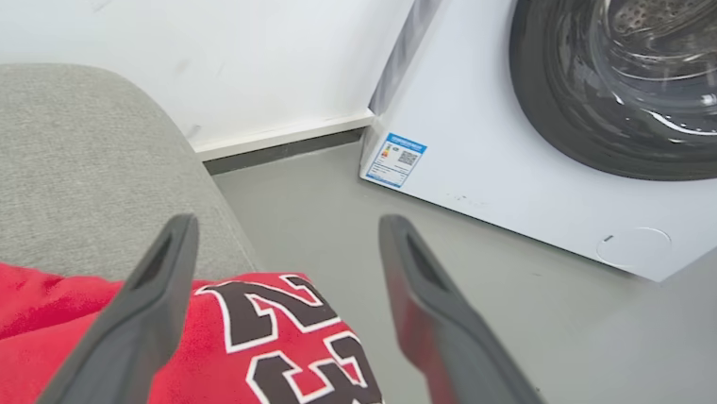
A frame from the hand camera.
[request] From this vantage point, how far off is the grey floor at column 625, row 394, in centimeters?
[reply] 82.2 cm or so.
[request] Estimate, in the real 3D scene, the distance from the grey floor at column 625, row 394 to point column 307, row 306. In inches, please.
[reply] Approximately 31.2 in.
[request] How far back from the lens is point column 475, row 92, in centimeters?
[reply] Close to 70.8 cm.
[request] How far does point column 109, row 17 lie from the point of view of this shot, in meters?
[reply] Roughly 0.473 m from the viewpoint.
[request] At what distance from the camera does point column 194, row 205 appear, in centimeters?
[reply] 29.4 cm.
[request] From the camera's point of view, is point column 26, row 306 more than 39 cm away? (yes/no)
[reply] no
